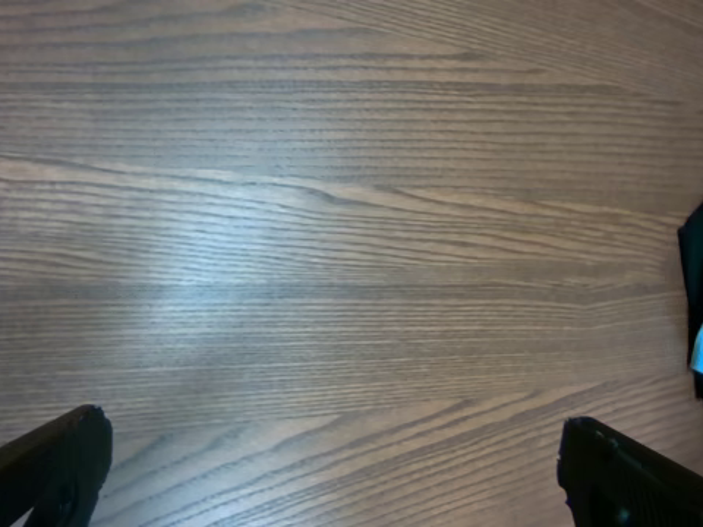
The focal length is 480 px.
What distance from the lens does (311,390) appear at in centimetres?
32.5

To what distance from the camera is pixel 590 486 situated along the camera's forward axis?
0.09 metres

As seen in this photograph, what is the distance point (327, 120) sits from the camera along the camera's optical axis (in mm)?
339

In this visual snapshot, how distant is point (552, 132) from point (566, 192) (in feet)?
0.18

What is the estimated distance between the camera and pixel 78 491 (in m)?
0.08

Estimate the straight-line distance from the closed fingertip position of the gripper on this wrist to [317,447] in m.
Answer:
0.25

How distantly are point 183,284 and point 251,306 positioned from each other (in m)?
0.04

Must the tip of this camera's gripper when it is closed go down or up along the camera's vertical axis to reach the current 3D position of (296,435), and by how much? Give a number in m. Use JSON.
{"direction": "down", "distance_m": 0.082}

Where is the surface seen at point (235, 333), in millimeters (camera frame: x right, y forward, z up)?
(-75, 305, -45)

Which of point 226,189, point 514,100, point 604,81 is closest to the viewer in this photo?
point 226,189

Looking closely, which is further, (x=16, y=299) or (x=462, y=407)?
(x=462, y=407)

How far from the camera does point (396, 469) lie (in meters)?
0.35

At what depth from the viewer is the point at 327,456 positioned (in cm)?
32.8

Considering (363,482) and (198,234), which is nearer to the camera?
(198,234)

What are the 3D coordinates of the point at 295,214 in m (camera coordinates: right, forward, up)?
(-0.039, 0.326, 0.033)

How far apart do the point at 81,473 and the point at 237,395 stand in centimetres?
22.5

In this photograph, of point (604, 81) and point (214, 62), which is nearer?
point (214, 62)

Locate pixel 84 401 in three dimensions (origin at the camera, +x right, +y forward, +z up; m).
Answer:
(-0.154, 0.267, -0.080)

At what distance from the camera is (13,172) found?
0.26m

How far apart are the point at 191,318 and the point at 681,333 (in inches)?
19.01

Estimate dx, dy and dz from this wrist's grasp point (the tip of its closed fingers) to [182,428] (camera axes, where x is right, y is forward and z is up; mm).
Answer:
(-101, 194, -67)

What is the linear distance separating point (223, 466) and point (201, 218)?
158mm

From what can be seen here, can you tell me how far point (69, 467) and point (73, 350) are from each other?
0.22 m

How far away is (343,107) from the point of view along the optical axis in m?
0.34

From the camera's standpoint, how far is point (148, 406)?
0.28 metres

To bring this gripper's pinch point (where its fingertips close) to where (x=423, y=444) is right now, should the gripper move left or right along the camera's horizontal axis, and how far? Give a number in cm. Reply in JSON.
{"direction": "right", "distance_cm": 5.8}

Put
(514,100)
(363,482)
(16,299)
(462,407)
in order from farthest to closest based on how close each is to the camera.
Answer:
(514,100) > (462,407) > (363,482) > (16,299)
